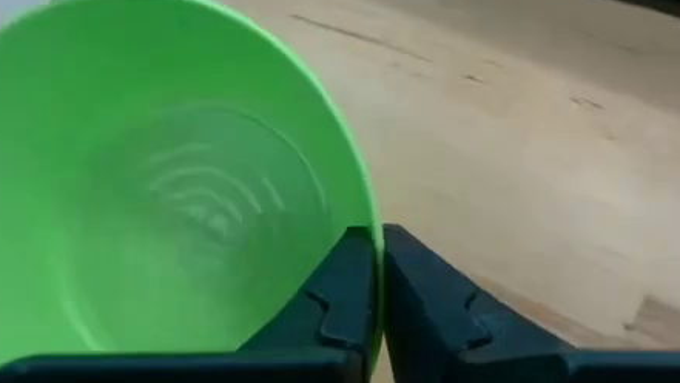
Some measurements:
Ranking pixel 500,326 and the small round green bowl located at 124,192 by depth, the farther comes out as the small round green bowl located at 124,192.
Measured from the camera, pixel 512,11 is 139 mm away.
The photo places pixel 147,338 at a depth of 140 mm.
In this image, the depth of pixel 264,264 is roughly 137 mm.
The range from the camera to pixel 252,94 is 128 mm.
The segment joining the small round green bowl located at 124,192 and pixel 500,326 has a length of 112 mm.
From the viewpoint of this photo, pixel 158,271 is 141 mm away.
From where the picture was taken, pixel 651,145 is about 128 mm away.
